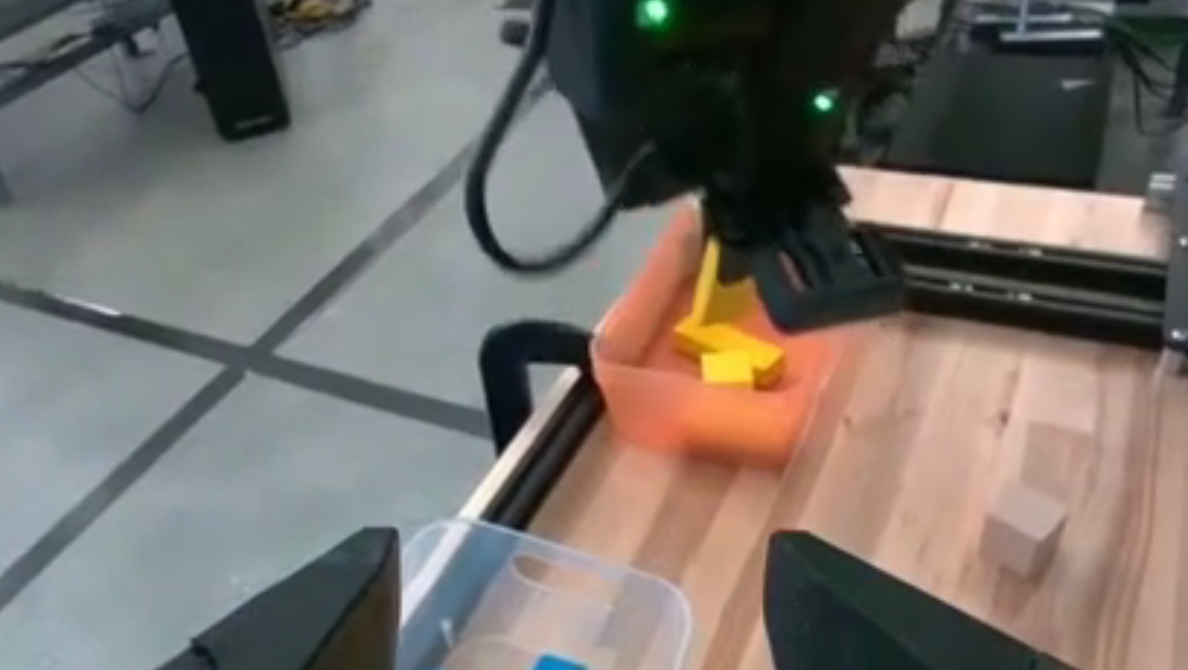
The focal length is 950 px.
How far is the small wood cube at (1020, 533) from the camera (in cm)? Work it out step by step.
Physical span ≈ 4.3 cm
Opposite edges: (1009, 570), (1035, 490)
Span in the image = √((1035 − 1009)² + (570 − 490)²) = 84 px
Depth = focal length × physical span ÷ span in the image = 950 × 4.3 ÷ 84 = 48.6 cm
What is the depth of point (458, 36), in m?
3.955
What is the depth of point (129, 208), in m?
3.160
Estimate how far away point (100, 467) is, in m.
2.165
